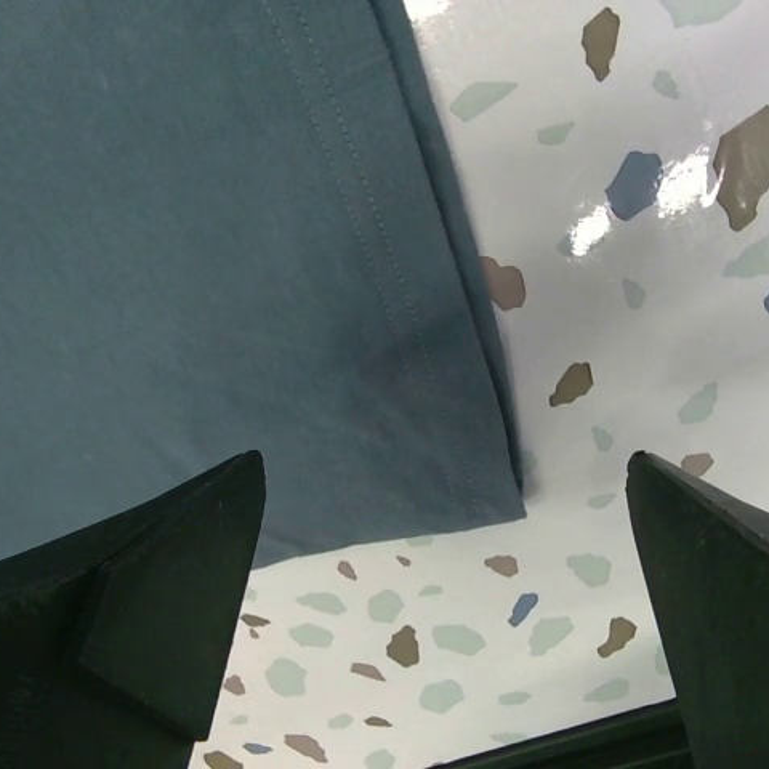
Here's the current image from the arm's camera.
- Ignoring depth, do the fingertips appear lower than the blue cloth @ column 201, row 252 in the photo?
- Yes.
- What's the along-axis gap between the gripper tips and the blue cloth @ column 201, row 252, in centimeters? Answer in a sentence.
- Only counting the approach direction, the blue cloth @ column 201, row 252 is forward of the fingertip plane by 5.2 cm.
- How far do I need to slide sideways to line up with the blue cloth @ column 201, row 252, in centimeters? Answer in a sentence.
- The lateral shift required before the jaws line up with the blue cloth @ column 201, row 252 is 6.4 cm to the left.
